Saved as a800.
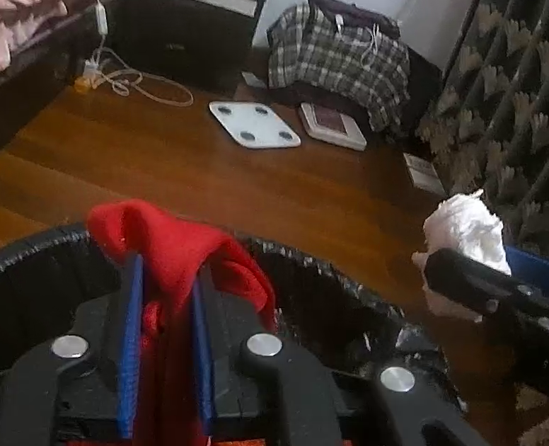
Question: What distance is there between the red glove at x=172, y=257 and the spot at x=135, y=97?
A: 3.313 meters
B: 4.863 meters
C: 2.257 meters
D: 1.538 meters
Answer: D

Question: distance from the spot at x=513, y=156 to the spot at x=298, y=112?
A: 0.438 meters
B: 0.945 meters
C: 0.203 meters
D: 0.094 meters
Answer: B

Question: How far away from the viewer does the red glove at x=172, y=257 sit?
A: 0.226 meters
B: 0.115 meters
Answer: B

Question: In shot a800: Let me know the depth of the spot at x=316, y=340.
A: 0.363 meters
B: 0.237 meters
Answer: A

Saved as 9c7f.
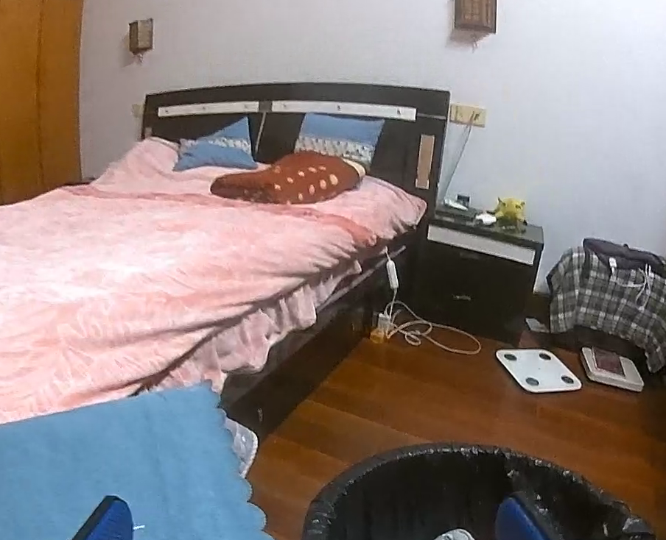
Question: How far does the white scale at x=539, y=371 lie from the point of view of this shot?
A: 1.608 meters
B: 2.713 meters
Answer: A

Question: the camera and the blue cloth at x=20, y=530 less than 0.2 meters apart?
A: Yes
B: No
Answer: B

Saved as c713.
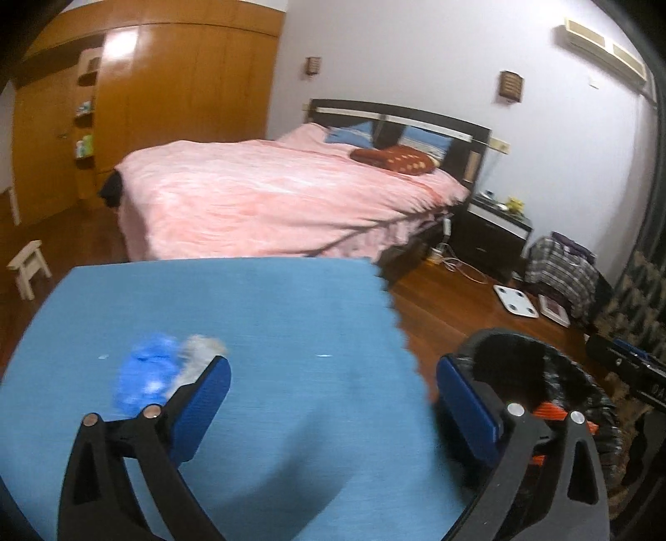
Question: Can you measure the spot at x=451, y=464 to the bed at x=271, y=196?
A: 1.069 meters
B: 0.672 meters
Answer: B

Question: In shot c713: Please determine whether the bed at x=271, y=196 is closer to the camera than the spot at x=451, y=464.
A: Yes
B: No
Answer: B

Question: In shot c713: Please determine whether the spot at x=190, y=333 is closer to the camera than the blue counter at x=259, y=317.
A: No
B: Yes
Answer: B

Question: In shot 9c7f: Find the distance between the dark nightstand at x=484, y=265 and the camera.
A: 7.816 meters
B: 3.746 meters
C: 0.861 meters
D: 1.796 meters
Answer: D

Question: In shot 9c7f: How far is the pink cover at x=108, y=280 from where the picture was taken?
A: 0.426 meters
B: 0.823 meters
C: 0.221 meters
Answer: B

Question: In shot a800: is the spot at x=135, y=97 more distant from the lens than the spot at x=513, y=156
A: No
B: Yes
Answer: B

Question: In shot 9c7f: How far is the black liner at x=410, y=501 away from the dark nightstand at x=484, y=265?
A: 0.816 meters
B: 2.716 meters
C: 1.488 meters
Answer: C

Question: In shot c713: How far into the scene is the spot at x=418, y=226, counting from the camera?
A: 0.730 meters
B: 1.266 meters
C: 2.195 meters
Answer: B

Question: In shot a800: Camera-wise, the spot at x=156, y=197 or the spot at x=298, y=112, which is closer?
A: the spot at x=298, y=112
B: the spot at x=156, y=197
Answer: B

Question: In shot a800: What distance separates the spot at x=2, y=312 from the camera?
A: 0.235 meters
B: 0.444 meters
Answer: A

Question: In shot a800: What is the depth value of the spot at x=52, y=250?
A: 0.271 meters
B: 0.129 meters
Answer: A

